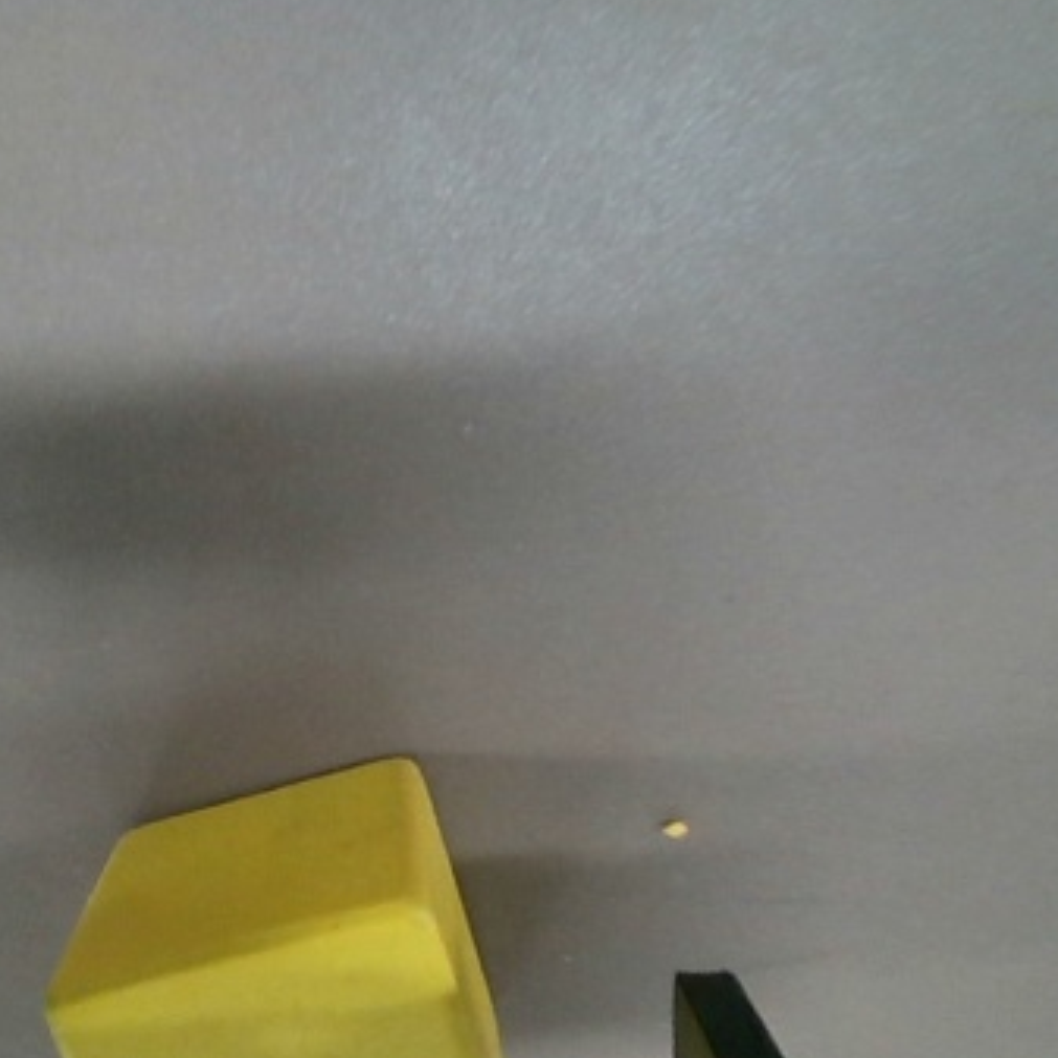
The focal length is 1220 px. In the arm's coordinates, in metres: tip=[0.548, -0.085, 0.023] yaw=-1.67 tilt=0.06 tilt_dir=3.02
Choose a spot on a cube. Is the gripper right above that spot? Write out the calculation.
Cube: at (293, 1040)
Where the gripper would land: (317, 999)
Error right in the picture ≈ -0.001 m
Error up in the picture ≈ 0.005 m, after correcting for the viewing angle (in raw pixels, the point is below the landing spot)
Picture right, in the arm's axes = (cos(yaw), sin(yaw)) = (cos(-1.67), sin(-1.67)) = (-0.099, -0.995)
Picture up, in the arm's axes = (-sin(yaw), cos(yaw)) = (0.995, -0.099)
Move = error right × picture right + error up × picture up = -0.001 × (-0.099, -0.995) + 0.005 × (0.995, -0.099) = (0.005, 0.001) m
Goal = tip + move = (0.548, -0.085) + (0.005, 0.001) = (0.553, -0.084) m
Distance to move = √(0.005² + 0.001²) = 0.005 m
Lined up (within 0.02 m)? 0.005 < 0.02, so yes
